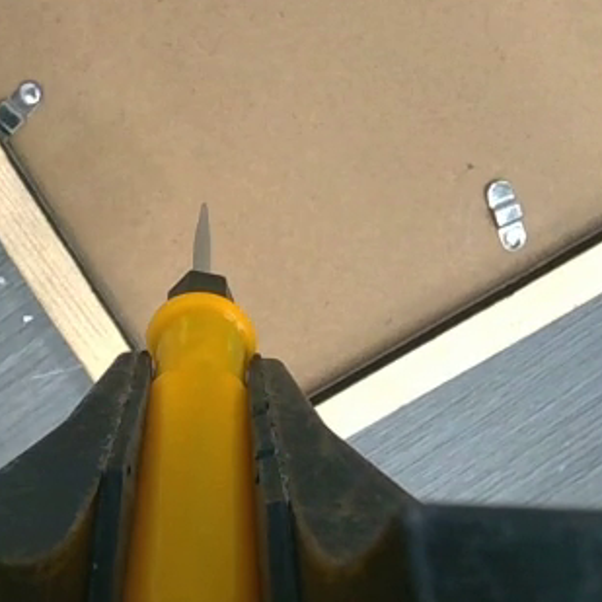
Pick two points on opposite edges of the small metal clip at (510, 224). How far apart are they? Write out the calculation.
True size ≈ 2.2 cm
Edges: (496, 182), (518, 249)
Size in pixels = √((518 - 496)² + (249 - 182)²) = 71 px
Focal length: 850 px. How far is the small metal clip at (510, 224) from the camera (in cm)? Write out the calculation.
Depth = focal length × true size / size in pixels = 850 × 2.2 / 71 = 26.3 cm
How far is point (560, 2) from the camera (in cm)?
24.4
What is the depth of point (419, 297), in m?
0.266
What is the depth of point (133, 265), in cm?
25.8
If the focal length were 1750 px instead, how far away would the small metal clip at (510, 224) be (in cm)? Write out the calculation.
Depth = focal length × true size / size in pixels = 1750 × 2.2 / 71 = 54.2 cm
